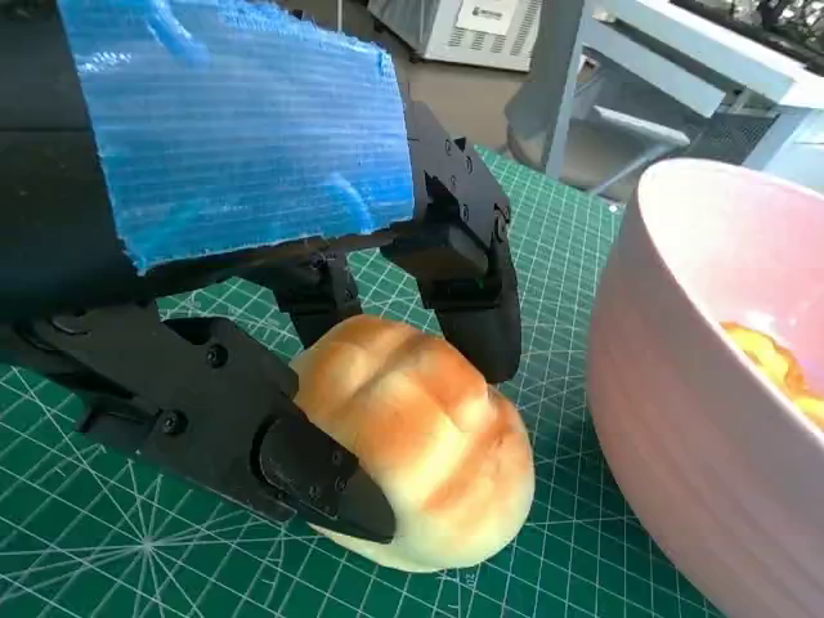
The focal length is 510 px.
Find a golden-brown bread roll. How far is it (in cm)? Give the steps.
Pixel: (442, 440)
Endpoints: (396, 322), (438, 570)
Size in pixels = √((438 - 396)² + (570 - 322)²) = 252 px
Physical size ≈ 6.9 cm
Depth = focal length × physical size / size in pixels = 510 × 6.9 / 252 = 14.0 cm
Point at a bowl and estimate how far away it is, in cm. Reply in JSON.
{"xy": [716, 460], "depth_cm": 11.2}
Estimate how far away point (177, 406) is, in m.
0.075
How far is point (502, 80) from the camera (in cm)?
279.4
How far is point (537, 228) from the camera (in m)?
0.330
